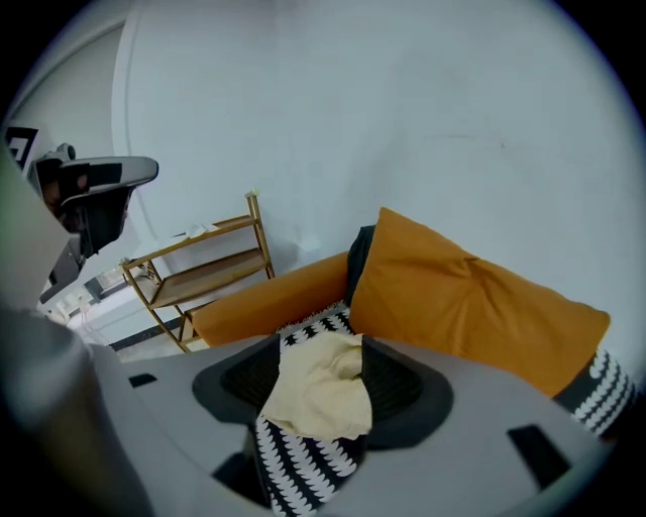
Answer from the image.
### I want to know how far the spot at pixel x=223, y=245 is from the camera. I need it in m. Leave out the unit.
0.818

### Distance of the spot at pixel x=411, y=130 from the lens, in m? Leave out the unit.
0.301

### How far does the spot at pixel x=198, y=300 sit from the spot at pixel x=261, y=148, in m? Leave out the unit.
0.939

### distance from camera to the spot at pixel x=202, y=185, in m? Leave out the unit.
0.631

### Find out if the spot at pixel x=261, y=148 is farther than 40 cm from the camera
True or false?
True.

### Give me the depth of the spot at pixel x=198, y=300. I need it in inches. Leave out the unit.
28.5

